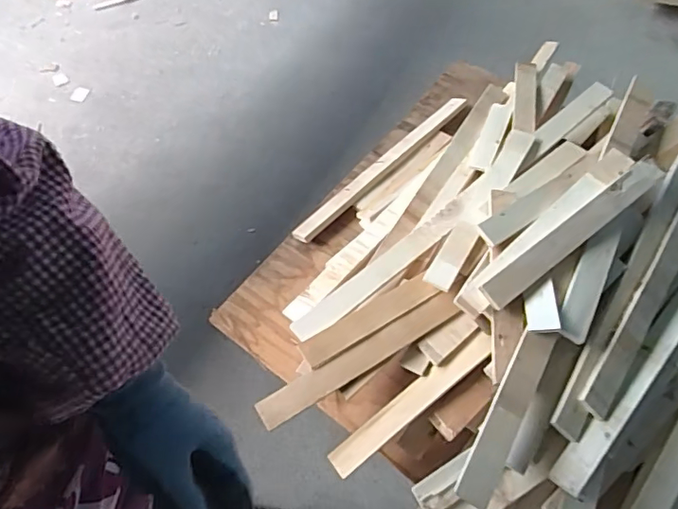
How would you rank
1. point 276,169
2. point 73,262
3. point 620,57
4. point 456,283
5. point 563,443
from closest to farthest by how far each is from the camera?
point 73,262, point 563,443, point 456,283, point 276,169, point 620,57

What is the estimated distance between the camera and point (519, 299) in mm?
879

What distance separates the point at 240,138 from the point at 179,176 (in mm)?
216

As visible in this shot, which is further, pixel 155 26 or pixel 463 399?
pixel 155 26

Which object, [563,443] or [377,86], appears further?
[377,86]

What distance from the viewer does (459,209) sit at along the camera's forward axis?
104.9cm

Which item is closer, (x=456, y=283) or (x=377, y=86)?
(x=456, y=283)

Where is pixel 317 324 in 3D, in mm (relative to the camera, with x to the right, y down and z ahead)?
(-38, 126, 944)

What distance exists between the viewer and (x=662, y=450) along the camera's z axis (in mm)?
880

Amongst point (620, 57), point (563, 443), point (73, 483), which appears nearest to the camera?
point (73, 483)

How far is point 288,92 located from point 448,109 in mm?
549

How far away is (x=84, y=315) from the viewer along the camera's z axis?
284 mm

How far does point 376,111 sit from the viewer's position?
159.9 cm

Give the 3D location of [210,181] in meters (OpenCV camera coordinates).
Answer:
(-0.362, -0.208, 1.497)

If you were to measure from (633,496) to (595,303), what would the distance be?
1.027 feet

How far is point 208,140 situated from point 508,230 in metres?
0.96

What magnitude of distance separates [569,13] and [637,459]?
4.810 feet

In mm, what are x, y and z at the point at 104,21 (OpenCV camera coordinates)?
(-770, -768, 1739)

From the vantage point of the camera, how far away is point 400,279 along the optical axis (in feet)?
3.26

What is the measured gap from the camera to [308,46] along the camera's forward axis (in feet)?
5.72

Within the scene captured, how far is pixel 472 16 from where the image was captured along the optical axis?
1.78 m

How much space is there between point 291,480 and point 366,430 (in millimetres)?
282

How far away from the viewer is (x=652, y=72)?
67.26 inches
